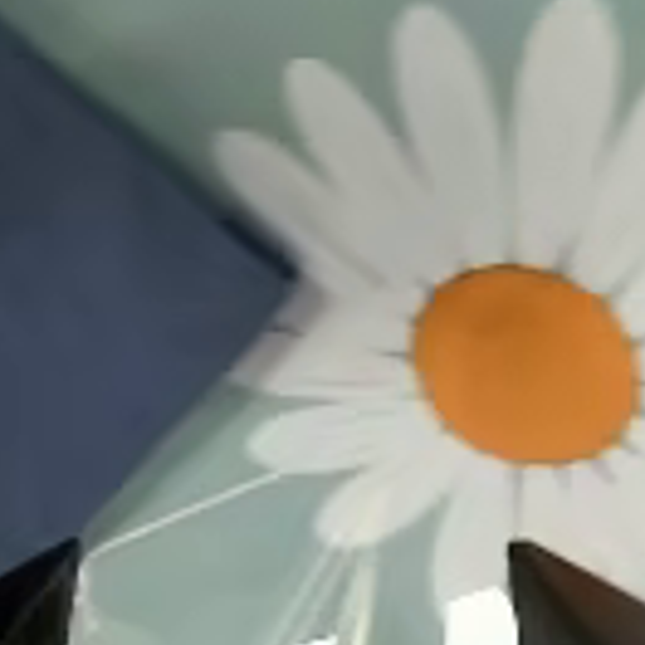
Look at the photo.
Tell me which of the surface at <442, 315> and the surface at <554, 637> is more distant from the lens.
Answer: The surface at <442, 315>
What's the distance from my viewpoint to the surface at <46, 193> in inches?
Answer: 9.0 in
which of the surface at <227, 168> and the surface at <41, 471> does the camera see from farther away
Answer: The surface at <41, 471>
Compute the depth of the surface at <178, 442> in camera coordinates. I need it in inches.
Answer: 9.8 in
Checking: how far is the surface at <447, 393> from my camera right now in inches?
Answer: 8.5 in
